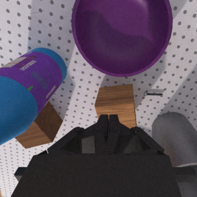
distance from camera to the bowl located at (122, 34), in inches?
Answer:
5.7
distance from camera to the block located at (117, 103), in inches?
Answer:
5.8
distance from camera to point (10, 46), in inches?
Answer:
6.9
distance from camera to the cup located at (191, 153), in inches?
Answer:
5.0
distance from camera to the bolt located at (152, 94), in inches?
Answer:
6.9
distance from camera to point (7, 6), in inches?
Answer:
6.1
